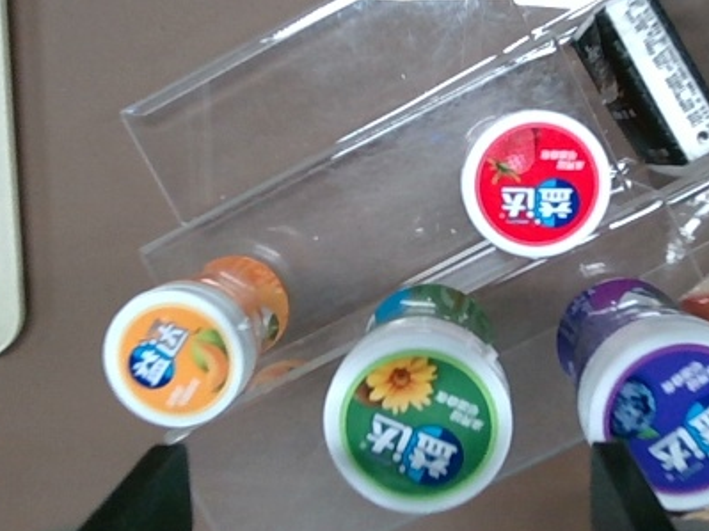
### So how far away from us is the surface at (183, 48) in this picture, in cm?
approximately 42.1 cm

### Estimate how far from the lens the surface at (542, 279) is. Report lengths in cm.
approximately 41.0 cm

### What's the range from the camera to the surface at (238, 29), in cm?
approximately 41.4 cm

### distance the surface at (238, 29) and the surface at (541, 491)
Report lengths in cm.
approximately 34.4 cm

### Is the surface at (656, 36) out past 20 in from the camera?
no

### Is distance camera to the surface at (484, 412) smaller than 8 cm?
no

